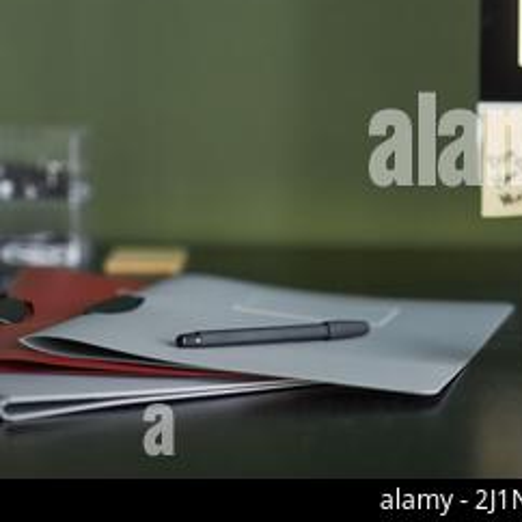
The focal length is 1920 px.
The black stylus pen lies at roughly 1.20 m from the camera.
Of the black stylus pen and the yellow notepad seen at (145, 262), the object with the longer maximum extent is the black stylus pen.
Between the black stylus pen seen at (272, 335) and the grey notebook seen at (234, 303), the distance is 0.11 m.
